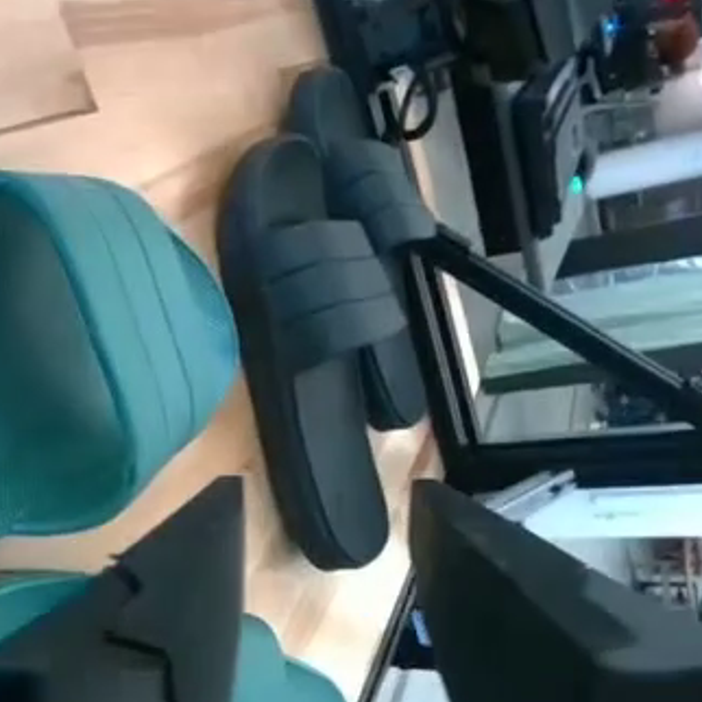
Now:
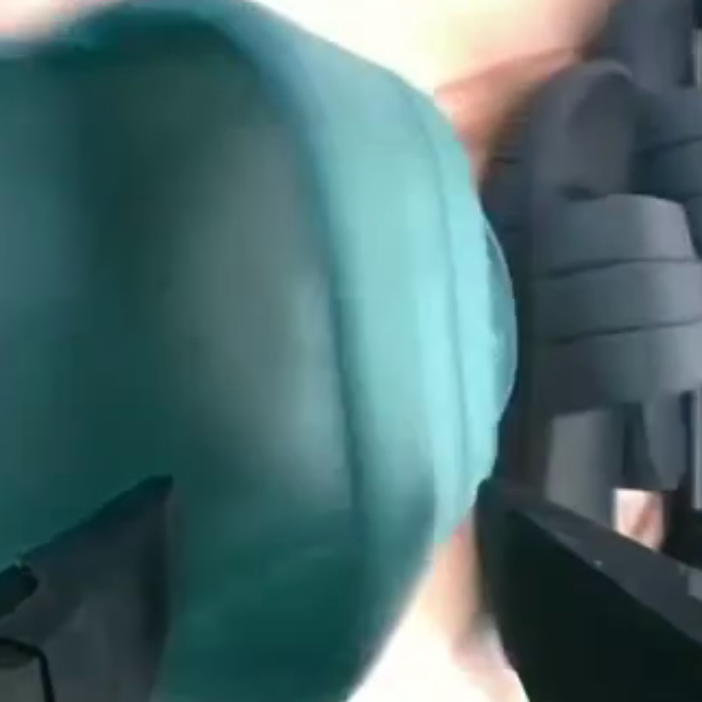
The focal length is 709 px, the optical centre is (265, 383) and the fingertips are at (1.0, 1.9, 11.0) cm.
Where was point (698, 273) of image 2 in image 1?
[377, 264]
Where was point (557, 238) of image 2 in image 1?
[269, 256]
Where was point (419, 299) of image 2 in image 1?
[139, 314]
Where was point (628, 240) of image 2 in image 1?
[317, 251]
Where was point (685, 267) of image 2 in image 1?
[364, 262]
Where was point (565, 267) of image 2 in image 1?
[278, 274]
